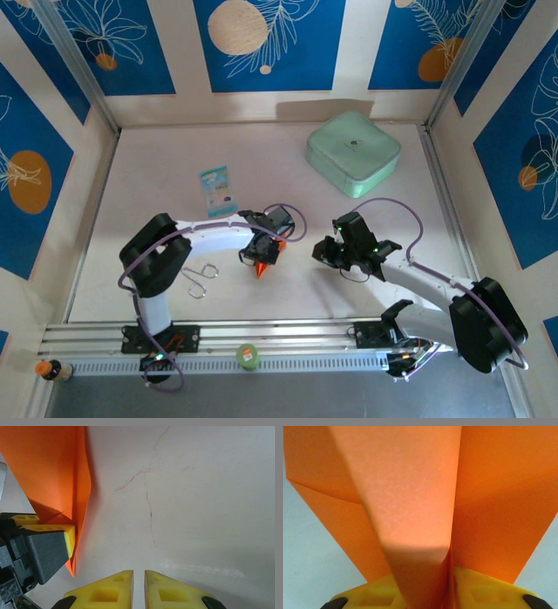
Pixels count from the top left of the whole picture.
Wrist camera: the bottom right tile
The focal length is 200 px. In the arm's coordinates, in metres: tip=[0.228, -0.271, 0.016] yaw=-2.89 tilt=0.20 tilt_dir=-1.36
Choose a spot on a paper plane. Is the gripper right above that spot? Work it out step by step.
Paper plane: at (411, 484)
Spot straight below the gripper: (434, 576)
Gap right in the image ≈ -0.005 m
Gap up in the image ≈ 0.049 m
Image right, in the arm's axes = (cos(yaw), sin(yaw)) = (cos(-2.89), sin(-2.89)) = (-0.969, -0.249)
Image up, in the arm's axes = (-sin(yaw), cos(yaw)) = (0.249, -0.969)
Move = gap right * image right + gap up * image up = -0.005 * (-0.969, -0.249) + 0.049 * (0.249, -0.969) = (0.017, -0.046) m
Target = tip + move = (0.228, -0.271) + (0.017, -0.046) = (0.245, -0.317) m
Length of the move = sqrt(0.017^2 + (-0.046)^2) = 0.049 m
Lined up (within 0.02 m)? 0.049 >= 0.02, so no
